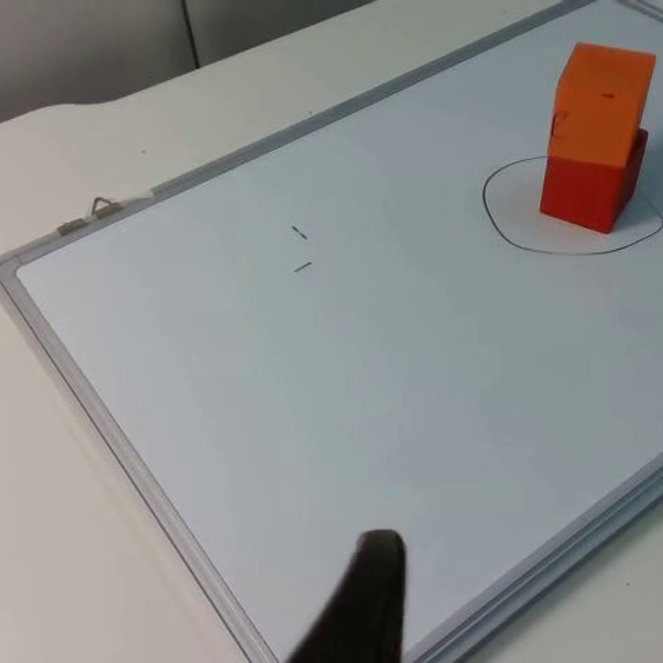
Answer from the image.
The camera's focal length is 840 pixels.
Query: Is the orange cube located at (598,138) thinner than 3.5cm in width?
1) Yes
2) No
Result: 2) No
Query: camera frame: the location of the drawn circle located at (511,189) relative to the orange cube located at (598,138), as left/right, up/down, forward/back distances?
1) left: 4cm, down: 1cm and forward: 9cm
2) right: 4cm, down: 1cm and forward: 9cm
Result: 1) left: 4cm, down: 1cm and forward: 9cm
